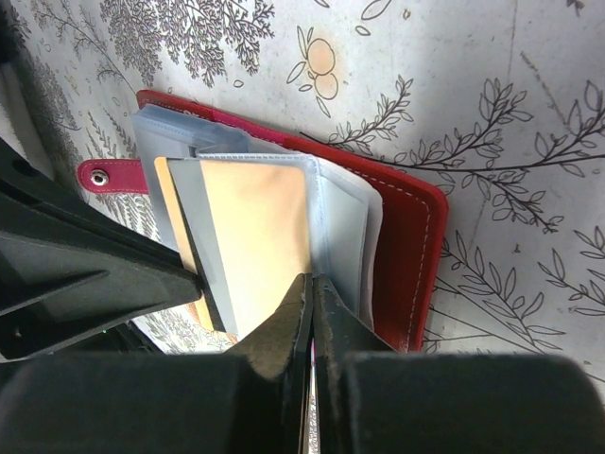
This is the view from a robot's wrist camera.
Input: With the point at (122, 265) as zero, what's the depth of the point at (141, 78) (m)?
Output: 0.038
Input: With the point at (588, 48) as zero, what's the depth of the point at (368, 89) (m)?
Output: 0.037
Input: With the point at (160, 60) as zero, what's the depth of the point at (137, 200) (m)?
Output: 0.089
